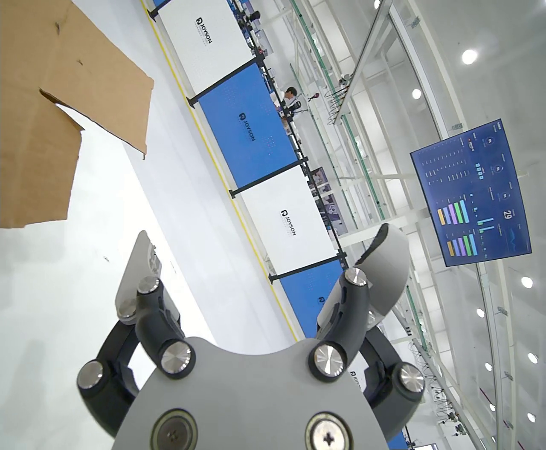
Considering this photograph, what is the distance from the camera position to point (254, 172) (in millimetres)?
2994

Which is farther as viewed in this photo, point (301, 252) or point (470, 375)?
point (470, 375)

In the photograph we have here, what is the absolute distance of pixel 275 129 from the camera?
2780mm

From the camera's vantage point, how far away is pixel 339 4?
3.696 m

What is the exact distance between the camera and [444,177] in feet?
7.290

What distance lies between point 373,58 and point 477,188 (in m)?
3.459

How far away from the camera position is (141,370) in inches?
12.10

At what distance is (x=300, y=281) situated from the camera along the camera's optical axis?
317.1 centimetres

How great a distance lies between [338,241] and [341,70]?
12.732 ft

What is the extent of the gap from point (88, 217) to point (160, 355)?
1.168 ft

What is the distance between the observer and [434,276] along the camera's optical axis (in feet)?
13.536

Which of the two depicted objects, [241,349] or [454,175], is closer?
[241,349]

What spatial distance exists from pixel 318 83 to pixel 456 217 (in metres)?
3.922

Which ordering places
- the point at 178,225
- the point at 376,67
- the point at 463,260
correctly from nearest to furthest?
the point at 178,225 < the point at 463,260 < the point at 376,67

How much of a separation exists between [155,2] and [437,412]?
30.110ft

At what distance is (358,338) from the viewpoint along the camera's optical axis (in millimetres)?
63

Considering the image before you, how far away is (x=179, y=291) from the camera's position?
0.436m

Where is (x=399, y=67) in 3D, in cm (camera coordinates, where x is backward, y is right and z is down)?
(-364.9, 274.7, -303.7)

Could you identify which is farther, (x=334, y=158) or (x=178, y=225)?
(x=334, y=158)

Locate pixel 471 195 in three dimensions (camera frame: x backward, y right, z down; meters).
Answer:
(-2.158, 2.473, -0.322)

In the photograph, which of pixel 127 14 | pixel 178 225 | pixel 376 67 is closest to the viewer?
pixel 178 225

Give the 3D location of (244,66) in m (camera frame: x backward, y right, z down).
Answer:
(-2.638, -0.178, -2.077)

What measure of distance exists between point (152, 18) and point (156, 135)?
221.3cm
